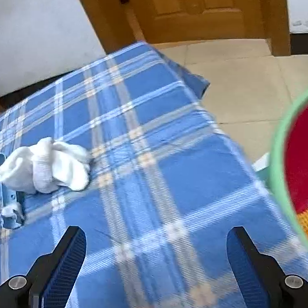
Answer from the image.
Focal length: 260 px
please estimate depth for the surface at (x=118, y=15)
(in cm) Around 129.4cm.
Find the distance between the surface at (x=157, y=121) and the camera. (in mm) Approximately 234mm.
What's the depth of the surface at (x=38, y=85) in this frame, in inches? I'd estimate 63.5in.
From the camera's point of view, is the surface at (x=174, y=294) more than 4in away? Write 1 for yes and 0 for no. 1
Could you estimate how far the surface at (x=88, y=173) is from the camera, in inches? It's 8.4in away.
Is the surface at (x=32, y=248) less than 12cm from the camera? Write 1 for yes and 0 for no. 0
